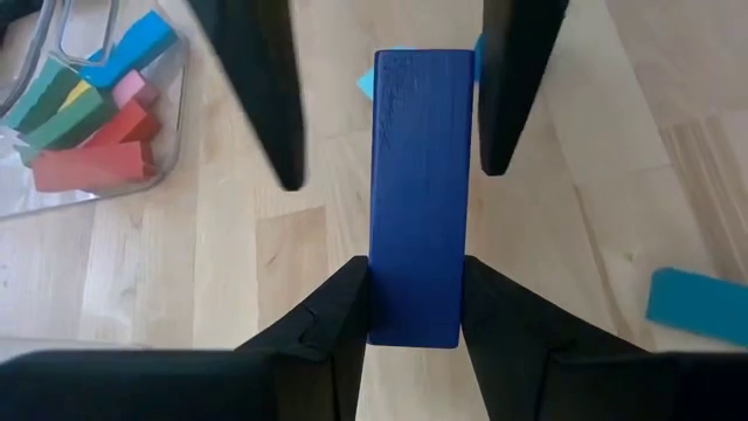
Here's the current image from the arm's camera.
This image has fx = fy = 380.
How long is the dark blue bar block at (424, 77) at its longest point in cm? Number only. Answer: 7.2
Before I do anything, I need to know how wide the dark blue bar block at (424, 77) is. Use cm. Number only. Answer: 2.3
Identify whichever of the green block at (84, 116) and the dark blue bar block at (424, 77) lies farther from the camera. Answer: green block
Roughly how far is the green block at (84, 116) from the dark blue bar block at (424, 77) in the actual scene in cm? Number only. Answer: 29.5
